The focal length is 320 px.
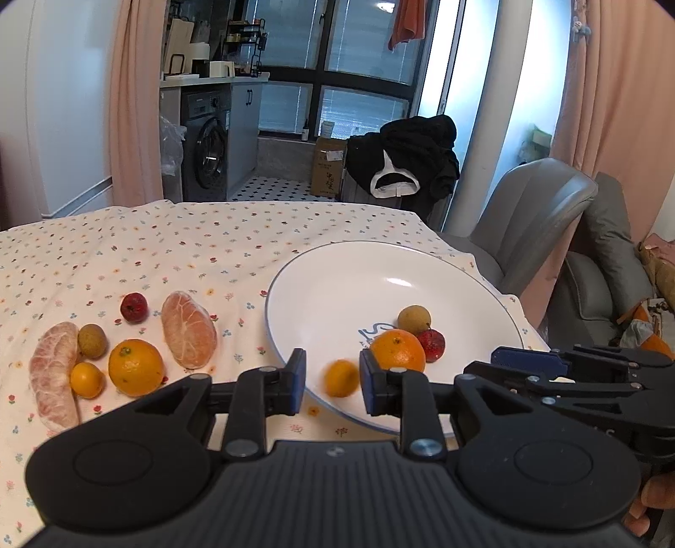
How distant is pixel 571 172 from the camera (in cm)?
77.0

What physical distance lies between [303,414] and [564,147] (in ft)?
3.893

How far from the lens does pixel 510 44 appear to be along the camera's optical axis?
760 mm

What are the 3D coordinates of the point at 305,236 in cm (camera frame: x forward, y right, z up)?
(37.8, -3.5, 5.6)

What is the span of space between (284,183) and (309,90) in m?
0.848

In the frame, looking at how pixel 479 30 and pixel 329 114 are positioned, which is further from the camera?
pixel 329 114

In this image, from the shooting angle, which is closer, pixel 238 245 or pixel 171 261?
pixel 171 261

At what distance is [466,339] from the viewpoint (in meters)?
0.257

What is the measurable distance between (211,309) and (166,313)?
0.041m

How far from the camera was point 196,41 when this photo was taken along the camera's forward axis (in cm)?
168.1

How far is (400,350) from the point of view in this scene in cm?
19.8

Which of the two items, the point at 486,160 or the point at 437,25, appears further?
the point at 437,25

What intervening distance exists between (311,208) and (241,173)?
6.824 feet

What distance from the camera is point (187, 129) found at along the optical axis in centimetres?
129.0

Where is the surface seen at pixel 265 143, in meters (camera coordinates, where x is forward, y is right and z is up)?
(2.469, -0.589, 1.188)

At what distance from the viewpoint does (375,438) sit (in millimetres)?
182

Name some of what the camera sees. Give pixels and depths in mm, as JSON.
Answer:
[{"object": "red fruit", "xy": [134, 306], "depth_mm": 215}, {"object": "white plate", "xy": [320, 269], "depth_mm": 274}, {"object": "small orange fruit", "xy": [341, 378], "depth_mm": 144}, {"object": "yellowish longan", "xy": [414, 318], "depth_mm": 247}]

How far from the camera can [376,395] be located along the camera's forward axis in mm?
101
